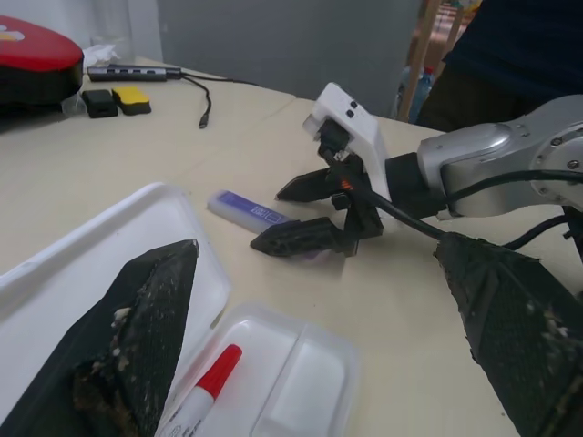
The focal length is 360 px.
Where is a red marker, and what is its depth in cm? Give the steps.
Position in the image: (209, 387)
Edge pixels: (195, 388), (214, 401)
Apparent size = sqrt((214 - 195)**2 + (401 - 388)**2) = 23 px
Physical size ~ 1.2 cm
Distance from the camera = focal length * physical size / apparent size = 360 * 1.2 / 23 = 18.8 cm
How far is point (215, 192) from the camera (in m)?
0.332
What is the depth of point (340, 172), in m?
0.241
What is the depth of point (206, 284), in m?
0.219
